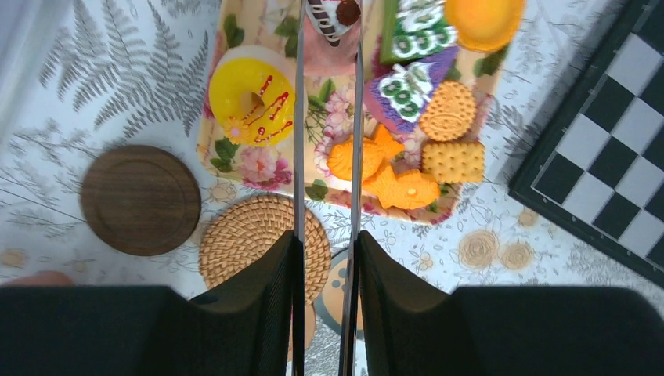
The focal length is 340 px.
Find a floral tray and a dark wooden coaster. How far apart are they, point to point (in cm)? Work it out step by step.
Floral tray: pixel (259, 23), depth ≈ 24.5 cm
Dark wooden coaster: pixel (139, 189), depth ≈ 25.8 cm
Offset in the image plane ≈ 15.5 cm
Depth offset = 25.8 − 24.5 = 1.3 cm
Distance = √(offset in the image plane² + depth offset²) = √(15.5² + 1.3²) = 15.6 cm
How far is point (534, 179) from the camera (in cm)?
28.1
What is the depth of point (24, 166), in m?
0.25
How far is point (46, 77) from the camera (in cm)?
24.1
